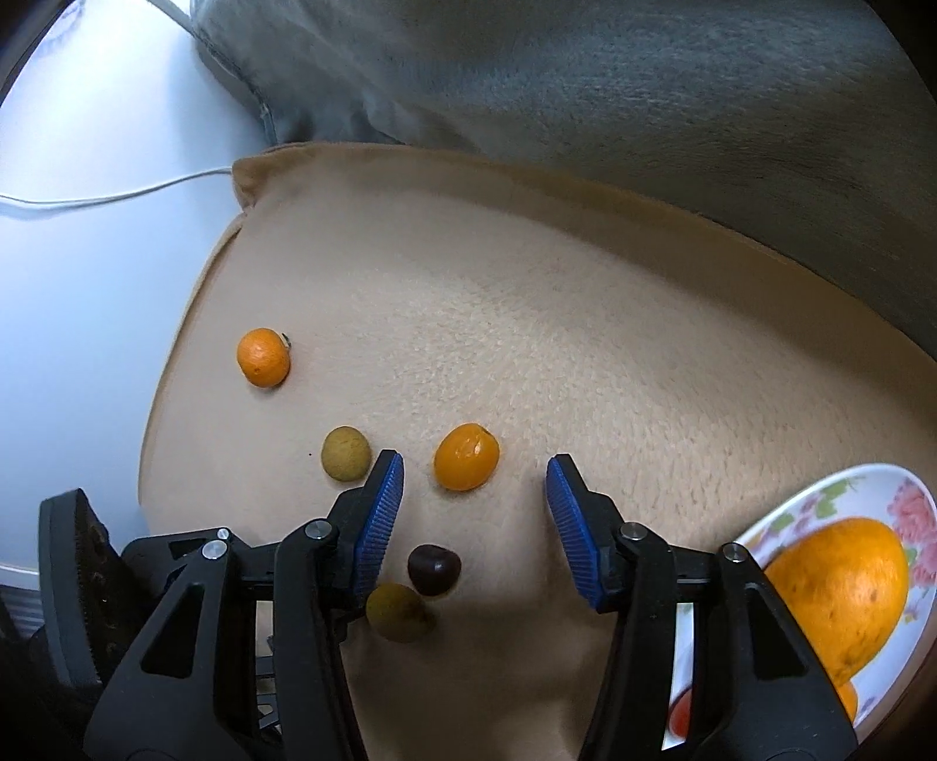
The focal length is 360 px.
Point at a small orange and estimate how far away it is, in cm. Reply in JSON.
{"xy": [467, 455], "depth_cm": 13.5}
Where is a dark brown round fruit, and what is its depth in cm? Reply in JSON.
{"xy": [434, 569], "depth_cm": 13.0}
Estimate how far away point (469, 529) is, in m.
0.14
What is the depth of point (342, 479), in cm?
16.0
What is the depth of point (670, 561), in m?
0.06
